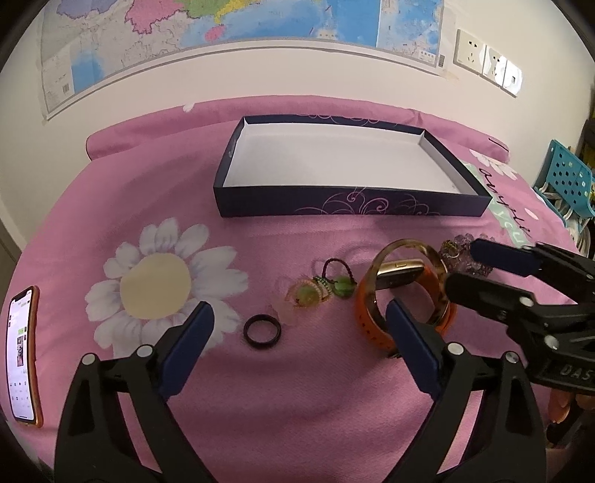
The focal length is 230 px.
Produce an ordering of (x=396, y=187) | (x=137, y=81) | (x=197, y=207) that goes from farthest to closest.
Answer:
(x=137, y=81)
(x=396, y=187)
(x=197, y=207)

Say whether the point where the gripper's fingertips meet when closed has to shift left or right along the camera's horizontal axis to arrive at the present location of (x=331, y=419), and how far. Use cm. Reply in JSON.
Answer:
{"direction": "right", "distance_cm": 1.7}

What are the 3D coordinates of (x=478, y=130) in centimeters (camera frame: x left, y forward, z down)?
(-44.3, 38.8, -27.2)

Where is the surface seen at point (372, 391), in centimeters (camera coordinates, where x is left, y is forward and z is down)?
(-4.1, 10.4, 8.6)

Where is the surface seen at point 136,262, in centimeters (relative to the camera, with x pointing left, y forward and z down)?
(13.5, 15.3, 1.9)

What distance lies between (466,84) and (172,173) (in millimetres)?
584

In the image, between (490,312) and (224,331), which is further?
(224,331)

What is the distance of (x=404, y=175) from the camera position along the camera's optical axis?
255mm

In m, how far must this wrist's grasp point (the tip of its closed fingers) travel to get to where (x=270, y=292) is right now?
0.025

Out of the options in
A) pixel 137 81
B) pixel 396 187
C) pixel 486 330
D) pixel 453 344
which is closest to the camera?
pixel 453 344

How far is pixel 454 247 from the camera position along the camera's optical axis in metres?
0.163

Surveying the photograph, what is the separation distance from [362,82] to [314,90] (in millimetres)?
91

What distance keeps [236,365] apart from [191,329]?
45mm

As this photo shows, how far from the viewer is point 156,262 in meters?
0.156

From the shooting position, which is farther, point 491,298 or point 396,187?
point 396,187

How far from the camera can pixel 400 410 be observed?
0.309ft

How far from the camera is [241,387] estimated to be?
104mm

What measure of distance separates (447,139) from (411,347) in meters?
0.488

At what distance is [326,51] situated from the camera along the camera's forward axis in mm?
291

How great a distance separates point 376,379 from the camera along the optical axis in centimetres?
10.9

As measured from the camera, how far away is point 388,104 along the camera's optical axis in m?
0.363

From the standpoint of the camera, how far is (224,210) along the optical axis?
0.186 m

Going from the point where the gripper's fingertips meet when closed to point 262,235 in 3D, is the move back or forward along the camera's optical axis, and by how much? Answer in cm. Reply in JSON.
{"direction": "forward", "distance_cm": 5.1}

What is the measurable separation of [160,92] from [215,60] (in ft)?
0.400

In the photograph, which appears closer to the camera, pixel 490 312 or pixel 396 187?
pixel 490 312

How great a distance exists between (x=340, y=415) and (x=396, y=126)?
0.376 metres

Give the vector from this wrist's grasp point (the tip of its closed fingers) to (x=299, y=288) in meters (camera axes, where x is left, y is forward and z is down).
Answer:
(0.000, 0.016, -0.003)
